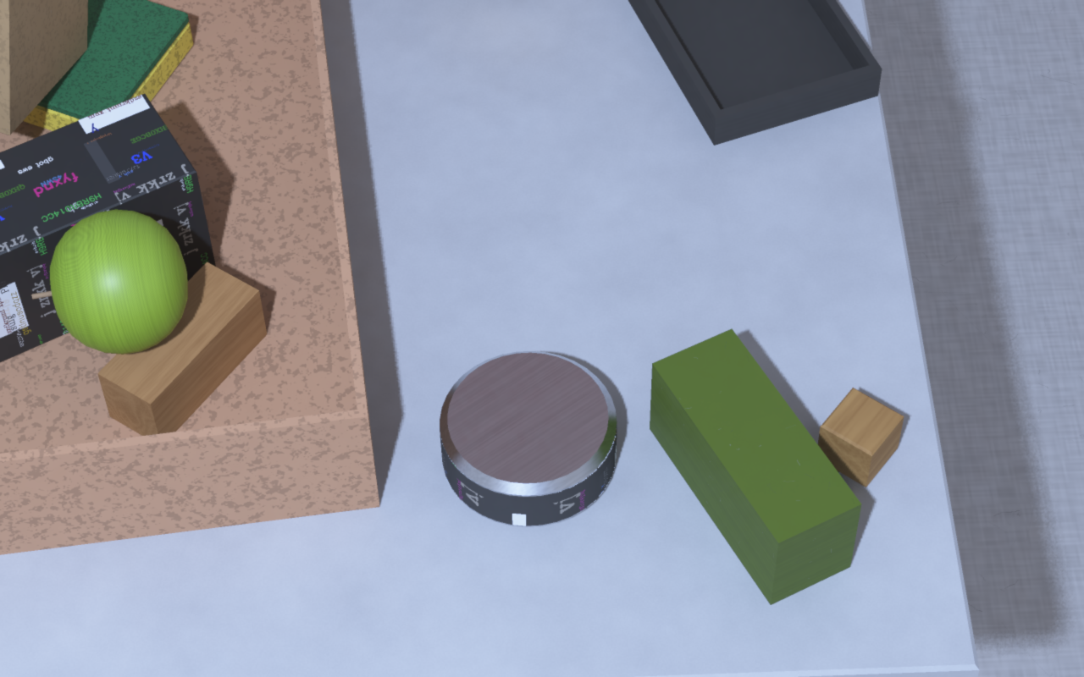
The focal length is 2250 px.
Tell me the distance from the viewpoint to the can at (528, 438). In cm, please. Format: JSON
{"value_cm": 106.8}

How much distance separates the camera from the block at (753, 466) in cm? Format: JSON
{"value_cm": 103.4}

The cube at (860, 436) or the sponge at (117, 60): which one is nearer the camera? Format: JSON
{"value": "cube"}

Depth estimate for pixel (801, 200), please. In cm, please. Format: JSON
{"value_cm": 120.3}

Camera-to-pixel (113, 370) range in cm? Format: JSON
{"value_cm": 109.2}

